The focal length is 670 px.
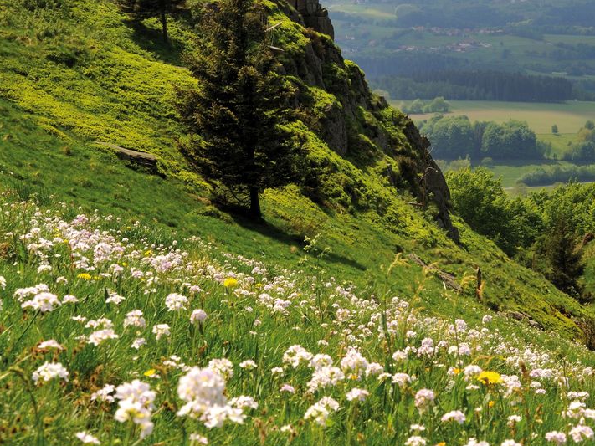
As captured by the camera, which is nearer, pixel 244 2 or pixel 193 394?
pixel 193 394

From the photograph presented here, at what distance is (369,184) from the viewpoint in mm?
55219

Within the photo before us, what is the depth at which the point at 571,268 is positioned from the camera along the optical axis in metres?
73.7

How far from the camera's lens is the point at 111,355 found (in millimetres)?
5001

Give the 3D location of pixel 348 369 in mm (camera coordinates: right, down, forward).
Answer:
(403, 1142, 5191)

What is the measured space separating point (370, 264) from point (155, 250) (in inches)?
930

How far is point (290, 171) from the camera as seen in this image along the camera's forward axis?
37052 millimetres

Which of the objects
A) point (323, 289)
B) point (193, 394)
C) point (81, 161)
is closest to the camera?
point (193, 394)

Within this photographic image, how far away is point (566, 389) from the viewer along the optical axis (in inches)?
276

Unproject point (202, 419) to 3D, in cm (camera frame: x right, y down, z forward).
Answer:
(-39, 82, 280)

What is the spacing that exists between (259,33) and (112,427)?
3501cm

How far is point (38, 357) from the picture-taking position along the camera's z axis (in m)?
4.34

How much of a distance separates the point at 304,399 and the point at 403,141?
7174cm

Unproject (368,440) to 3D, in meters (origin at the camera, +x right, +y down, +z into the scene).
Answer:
(0.48, 1.47, 4.49)

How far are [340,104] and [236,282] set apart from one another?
2133 inches

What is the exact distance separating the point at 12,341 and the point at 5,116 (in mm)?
37976

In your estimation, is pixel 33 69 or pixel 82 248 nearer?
pixel 82 248

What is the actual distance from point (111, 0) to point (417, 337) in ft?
221

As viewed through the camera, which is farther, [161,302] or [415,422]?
[161,302]

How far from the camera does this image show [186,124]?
38282mm

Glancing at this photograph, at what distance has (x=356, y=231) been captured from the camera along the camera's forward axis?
44.3m

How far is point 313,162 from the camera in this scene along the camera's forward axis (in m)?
48.0

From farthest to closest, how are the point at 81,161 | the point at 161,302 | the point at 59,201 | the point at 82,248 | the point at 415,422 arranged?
1. the point at 81,161
2. the point at 59,201
3. the point at 82,248
4. the point at 161,302
5. the point at 415,422
